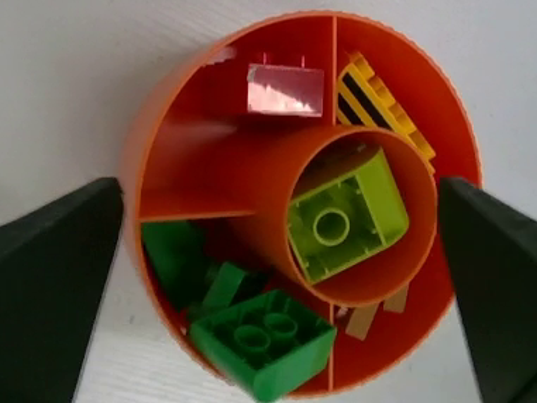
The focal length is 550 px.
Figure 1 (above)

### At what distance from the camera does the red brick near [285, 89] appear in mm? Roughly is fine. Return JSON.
{"result_mm": 202}

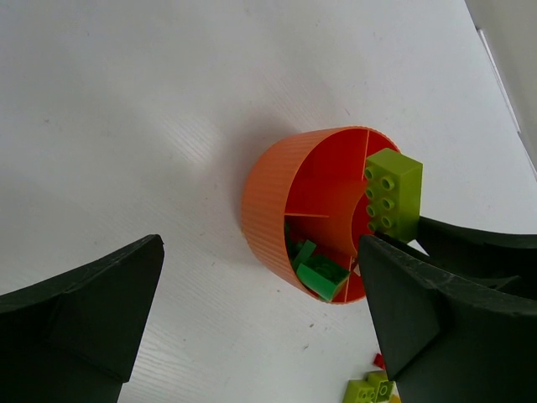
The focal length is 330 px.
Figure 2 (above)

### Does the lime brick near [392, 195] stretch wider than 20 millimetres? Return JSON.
{"result": true}

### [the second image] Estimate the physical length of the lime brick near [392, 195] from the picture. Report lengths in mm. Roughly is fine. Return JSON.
{"result_mm": 59}

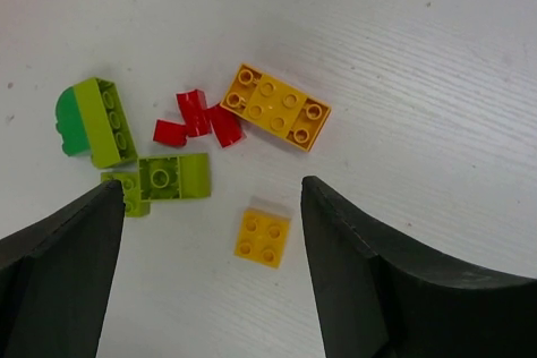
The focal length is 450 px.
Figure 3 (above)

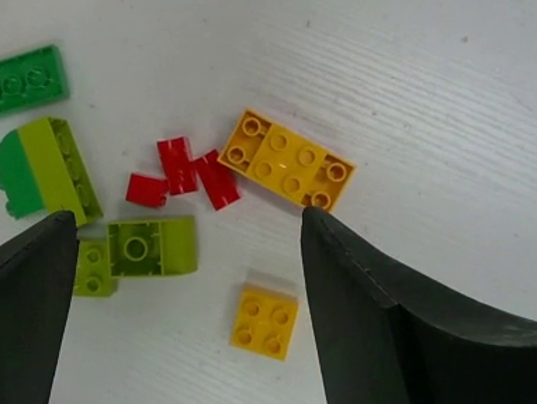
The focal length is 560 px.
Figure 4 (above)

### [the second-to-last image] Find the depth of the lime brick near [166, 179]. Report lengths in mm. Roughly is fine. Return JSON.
{"result_mm": 311}

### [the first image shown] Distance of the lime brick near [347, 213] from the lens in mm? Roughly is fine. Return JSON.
{"result_mm": 196}

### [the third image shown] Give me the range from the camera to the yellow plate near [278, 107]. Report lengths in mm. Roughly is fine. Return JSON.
{"result_mm": 279}

